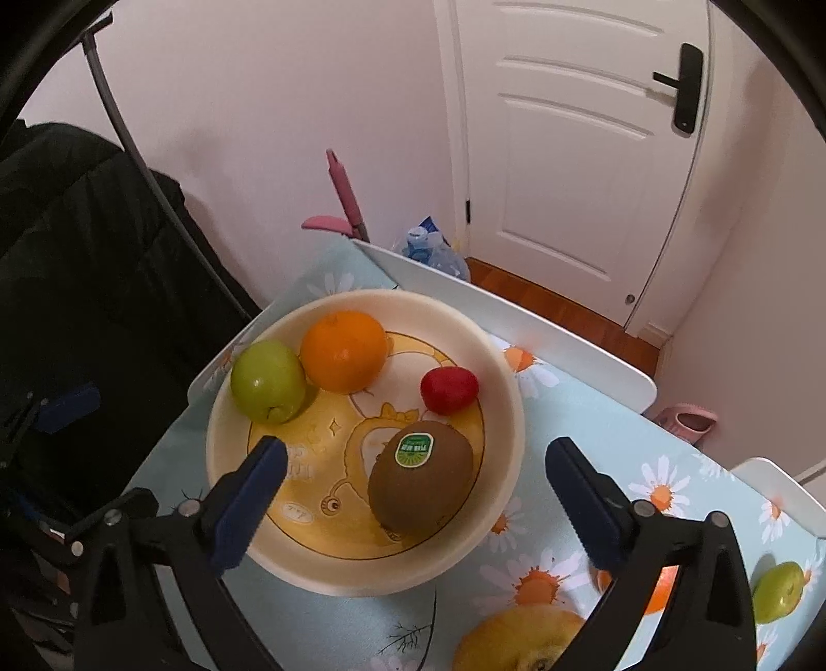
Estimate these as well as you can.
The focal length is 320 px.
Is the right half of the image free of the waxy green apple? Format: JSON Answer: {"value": "yes"}
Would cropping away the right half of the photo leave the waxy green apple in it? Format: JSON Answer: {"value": "yes"}
